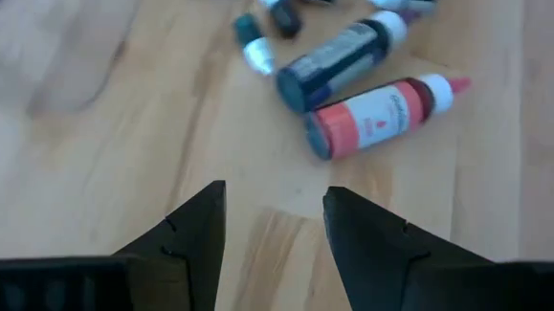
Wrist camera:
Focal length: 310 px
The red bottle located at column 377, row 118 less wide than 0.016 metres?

No

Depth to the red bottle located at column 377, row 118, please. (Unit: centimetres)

The red bottle located at column 377, row 118 sits about 19 centimetres away.

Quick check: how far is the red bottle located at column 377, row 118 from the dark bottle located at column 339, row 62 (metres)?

They're about 0.04 metres apart.

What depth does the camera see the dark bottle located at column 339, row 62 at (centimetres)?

It's 20 centimetres away.

